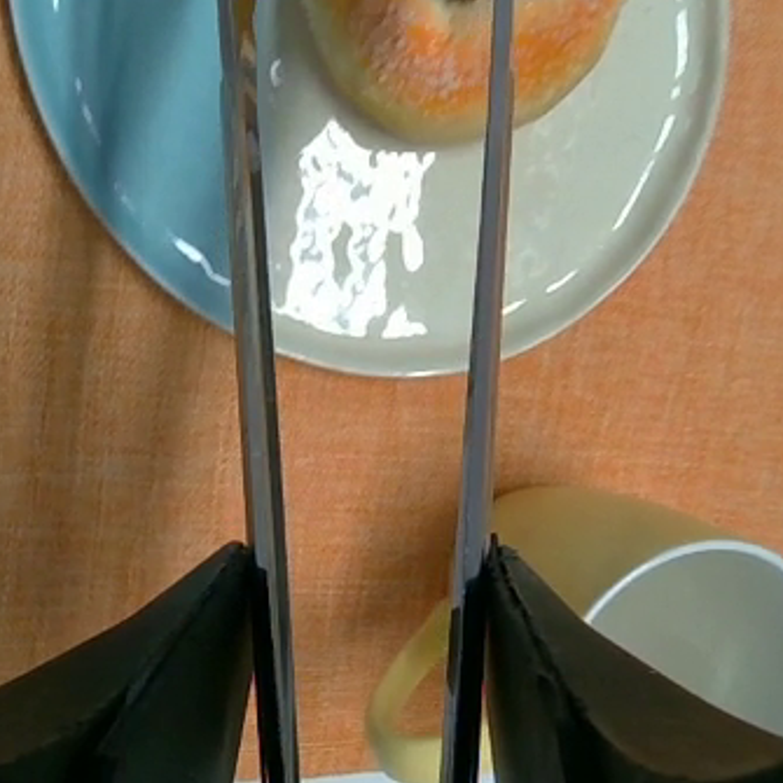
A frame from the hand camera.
Prompt: If the yellow mug at [688, 615] were reflected across the gripper in the camera view, which side of the gripper would it end up on, left or right?
[A] right
[B] left
Response: [B]

Prompt: If the yellow mug at [688, 615] and the doughnut at [372, 8] were both pushed rightward across the camera's view, which of the yellow mug at [688, 615] or the doughnut at [372, 8] would be in the lead?
[A] the doughnut
[B] the yellow mug
Response: [B]

